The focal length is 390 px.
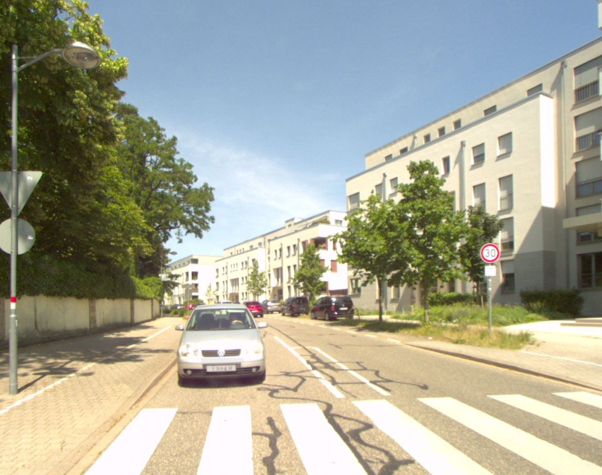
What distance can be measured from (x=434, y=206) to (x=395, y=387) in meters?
9.87

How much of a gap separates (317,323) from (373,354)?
13.4 metres

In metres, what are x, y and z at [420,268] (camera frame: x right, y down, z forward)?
(4.43, 1.30, 15.87)

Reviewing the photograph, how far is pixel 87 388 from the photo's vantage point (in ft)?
20.9

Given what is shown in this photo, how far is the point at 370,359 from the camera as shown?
10.1 m

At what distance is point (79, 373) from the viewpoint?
744 centimetres

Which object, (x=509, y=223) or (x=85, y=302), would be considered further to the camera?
(x=509, y=223)

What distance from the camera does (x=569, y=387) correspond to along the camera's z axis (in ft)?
22.3

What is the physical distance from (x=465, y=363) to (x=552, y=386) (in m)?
2.44

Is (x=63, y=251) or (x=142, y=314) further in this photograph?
(x=142, y=314)

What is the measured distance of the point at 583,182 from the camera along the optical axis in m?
27.7

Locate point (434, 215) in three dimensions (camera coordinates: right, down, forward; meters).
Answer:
(4.84, -0.67, 16.02)

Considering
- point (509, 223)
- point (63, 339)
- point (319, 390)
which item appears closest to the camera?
point (319, 390)

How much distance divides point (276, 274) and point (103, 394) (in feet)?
179

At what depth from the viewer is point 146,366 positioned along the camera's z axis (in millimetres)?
8666

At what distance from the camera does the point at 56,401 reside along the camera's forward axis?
5528 mm

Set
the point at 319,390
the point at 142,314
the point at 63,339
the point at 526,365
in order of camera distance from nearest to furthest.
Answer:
the point at 319,390, the point at 526,365, the point at 63,339, the point at 142,314

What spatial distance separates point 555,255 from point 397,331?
1654cm

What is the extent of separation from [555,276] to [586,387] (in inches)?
932

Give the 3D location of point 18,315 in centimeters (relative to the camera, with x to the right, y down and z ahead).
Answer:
(-826, 221, 1017)

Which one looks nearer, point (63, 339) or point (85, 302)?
point (63, 339)

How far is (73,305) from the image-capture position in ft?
44.2

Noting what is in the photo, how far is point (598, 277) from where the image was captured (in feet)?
85.8
